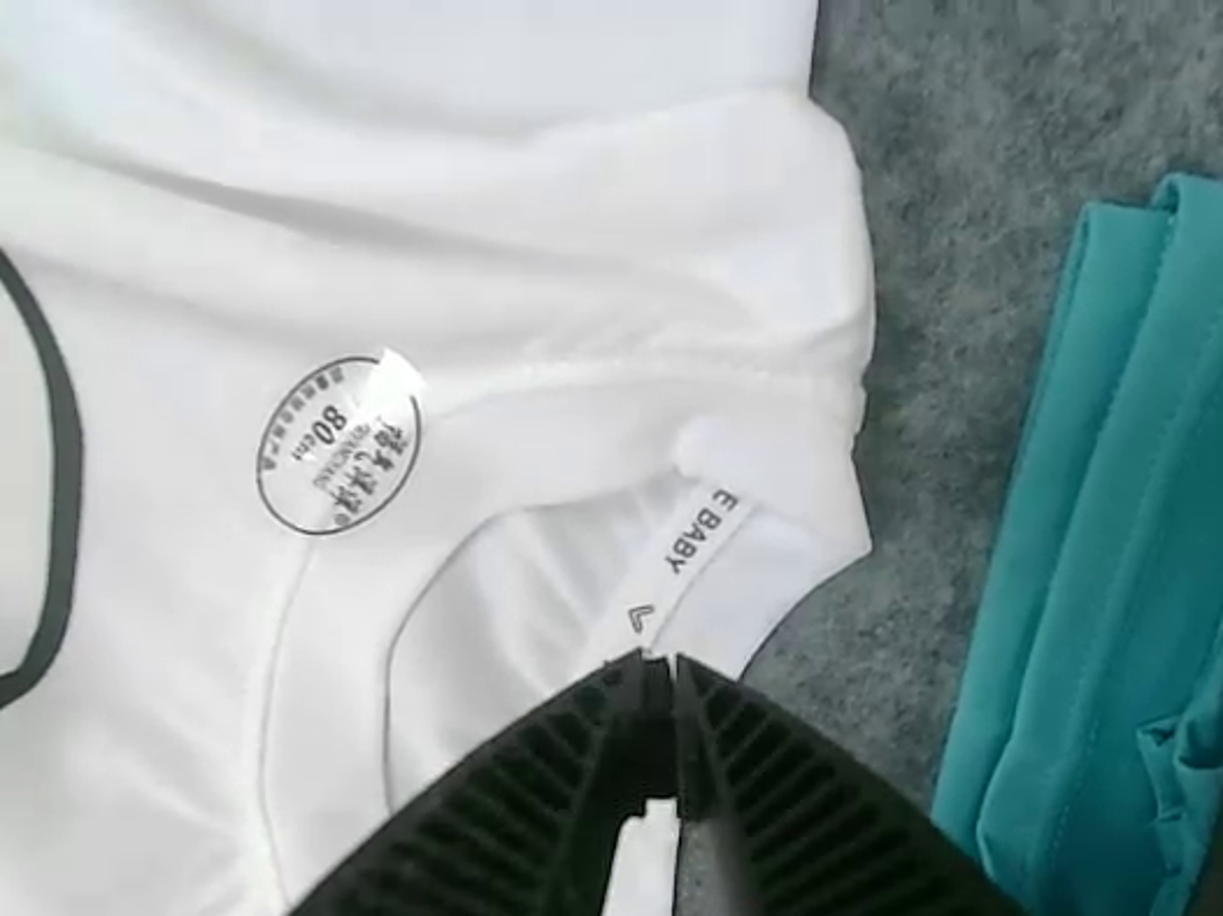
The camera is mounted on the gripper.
Does the round sticker at [338, 440] stretch wider than 0.009 metres? Reply YES or NO. YES
Compute the real length of the round sticker at [338, 440]. Measure in meters. 0.034 metres
